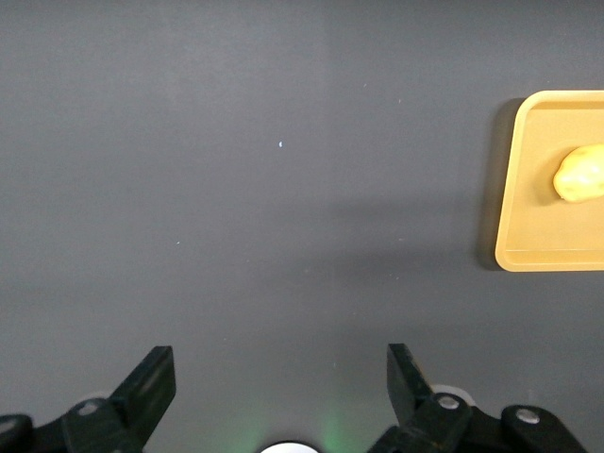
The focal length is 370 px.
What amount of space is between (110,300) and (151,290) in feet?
0.234

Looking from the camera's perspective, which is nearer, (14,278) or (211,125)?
(211,125)

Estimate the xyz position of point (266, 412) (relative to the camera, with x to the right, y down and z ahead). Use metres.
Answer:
(-0.070, 0.333, 0.665)

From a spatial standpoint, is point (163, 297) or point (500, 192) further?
point (163, 297)

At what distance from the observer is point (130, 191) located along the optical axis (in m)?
0.544

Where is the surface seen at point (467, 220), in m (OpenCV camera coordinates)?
(0.253, -0.016, 0.567)

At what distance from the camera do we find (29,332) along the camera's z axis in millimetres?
609

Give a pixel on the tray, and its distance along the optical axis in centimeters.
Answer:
(514, 188), 53.8 centimeters

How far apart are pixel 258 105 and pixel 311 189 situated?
142mm

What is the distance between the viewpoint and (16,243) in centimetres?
56.3

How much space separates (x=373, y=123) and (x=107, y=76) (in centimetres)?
37.4

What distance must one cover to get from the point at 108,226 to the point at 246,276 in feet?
0.741

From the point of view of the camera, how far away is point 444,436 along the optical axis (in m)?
0.090

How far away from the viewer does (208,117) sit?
516mm

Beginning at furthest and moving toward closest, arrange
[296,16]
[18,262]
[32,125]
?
[18,262], [32,125], [296,16]

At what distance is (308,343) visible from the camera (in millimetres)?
625

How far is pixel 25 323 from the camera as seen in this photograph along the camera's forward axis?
0.604 metres

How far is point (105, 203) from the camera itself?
21.60 inches
